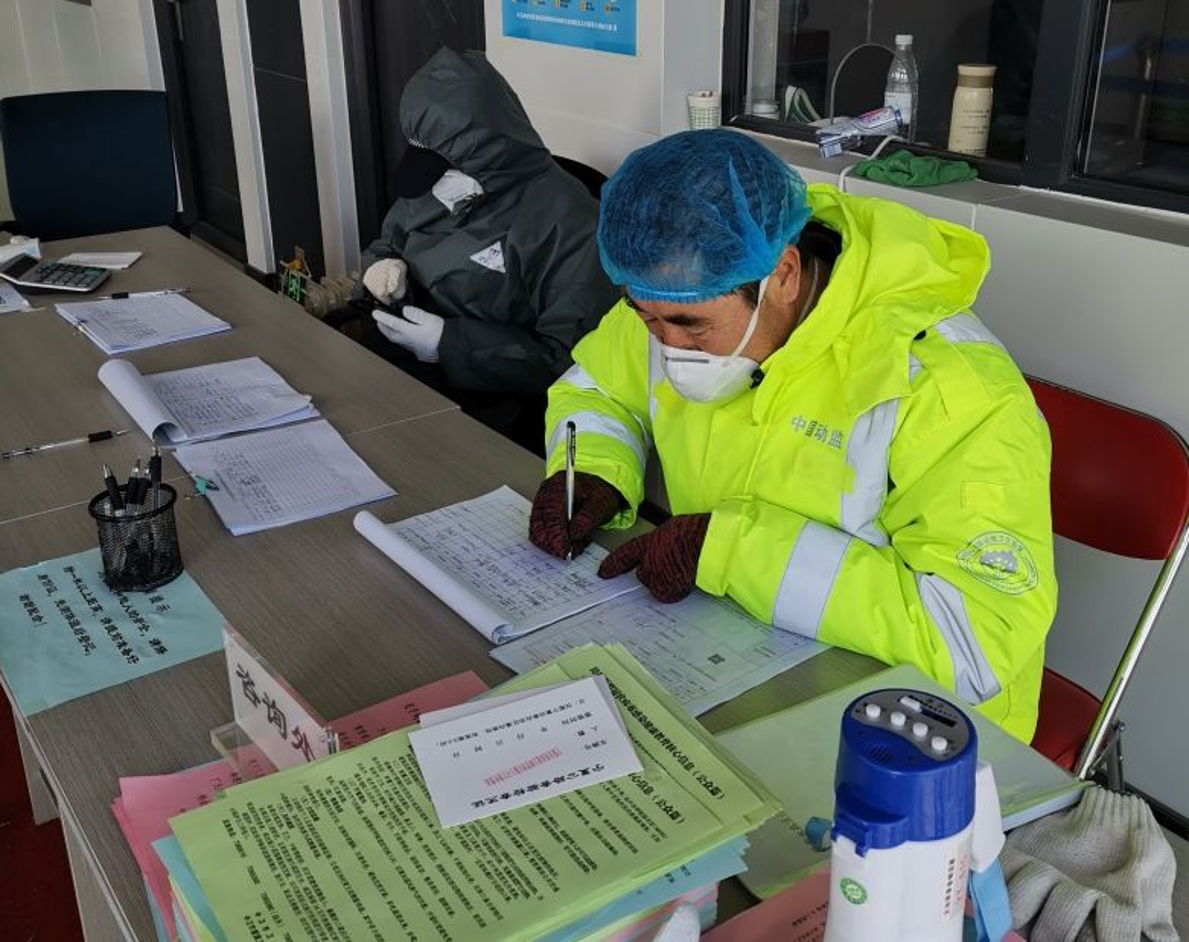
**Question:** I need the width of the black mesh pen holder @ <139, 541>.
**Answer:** Roughly 0.08 meters

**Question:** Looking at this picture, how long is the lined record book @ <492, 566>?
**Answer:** Roughly 0.29 meters

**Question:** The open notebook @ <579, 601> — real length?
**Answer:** Roughly 0.46 meters

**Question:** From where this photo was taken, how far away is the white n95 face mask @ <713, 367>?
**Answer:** Roughly 1.88 meters

